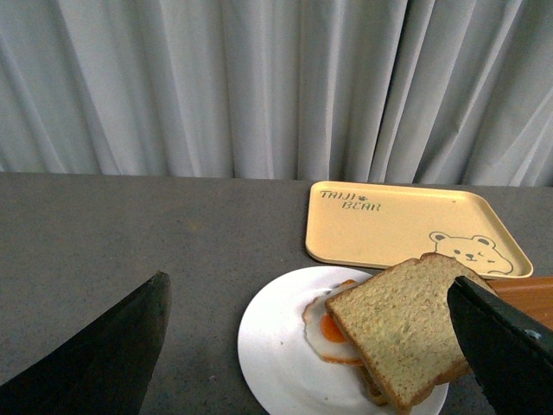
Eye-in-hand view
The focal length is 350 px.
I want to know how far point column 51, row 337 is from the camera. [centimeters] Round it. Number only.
38

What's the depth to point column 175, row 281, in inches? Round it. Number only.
18

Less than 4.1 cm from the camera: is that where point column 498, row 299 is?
Nope.

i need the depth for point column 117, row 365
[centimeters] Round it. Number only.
7

